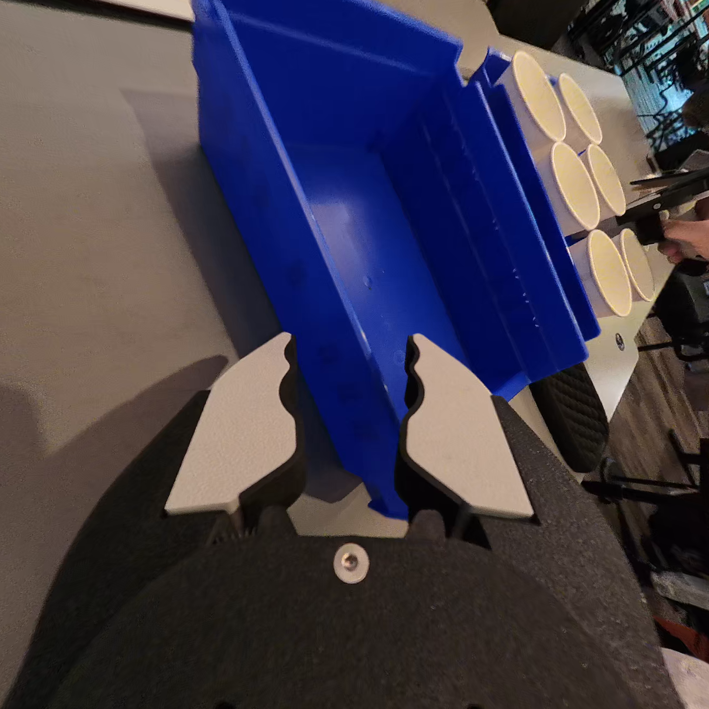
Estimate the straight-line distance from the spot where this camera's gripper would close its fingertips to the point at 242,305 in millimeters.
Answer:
104

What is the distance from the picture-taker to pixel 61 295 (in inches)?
6.24

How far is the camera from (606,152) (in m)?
0.915

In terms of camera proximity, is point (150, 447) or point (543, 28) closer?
point (150, 447)

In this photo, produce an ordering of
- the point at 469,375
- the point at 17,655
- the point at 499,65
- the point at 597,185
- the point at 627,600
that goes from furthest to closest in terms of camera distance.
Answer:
the point at 597,185 → the point at 499,65 → the point at 17,655 → the point at 469,375 → the point at 627,600

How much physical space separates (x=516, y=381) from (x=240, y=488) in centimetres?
27.2

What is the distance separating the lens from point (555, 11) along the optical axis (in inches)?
35.81

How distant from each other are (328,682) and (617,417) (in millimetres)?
2910

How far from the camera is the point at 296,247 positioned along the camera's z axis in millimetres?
145

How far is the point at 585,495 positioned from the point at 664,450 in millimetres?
3612

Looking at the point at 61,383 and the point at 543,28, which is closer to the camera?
the point at 61,383

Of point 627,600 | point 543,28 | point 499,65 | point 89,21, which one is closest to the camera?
point 627,600

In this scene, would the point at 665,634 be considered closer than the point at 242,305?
No

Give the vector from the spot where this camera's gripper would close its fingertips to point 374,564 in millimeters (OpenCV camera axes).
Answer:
(4, 42, -95)

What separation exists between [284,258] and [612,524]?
2.468m

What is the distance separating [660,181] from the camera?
1.750 feet

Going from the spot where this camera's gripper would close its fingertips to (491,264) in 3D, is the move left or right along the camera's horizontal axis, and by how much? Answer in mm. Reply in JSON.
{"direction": "right", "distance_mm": 125}

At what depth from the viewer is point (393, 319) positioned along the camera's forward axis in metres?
0.275

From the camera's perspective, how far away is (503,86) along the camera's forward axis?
26.9 cm

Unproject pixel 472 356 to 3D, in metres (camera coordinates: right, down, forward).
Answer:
(0.125, 0.002, 0.315)

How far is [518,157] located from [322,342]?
0.893ft

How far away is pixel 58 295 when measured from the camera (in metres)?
0.158

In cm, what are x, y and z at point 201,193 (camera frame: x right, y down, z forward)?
(-10.7, -11.3, 20.9)

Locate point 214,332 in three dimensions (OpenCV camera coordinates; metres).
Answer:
(-0.092, -0.015, 0.195)

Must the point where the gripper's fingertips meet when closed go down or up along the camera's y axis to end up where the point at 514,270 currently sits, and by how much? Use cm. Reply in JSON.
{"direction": "up", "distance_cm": 6.5}

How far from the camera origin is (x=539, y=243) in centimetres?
23.8
